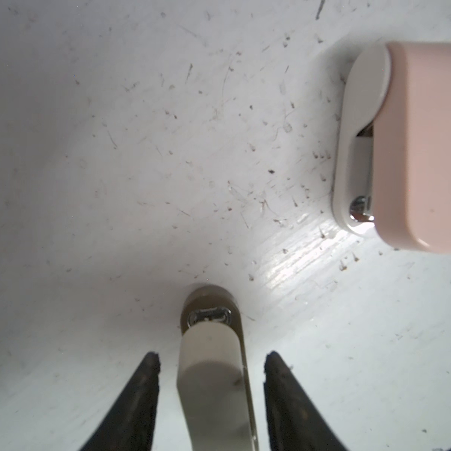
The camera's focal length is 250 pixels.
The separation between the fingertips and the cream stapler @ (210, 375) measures 1.7 centimetres.
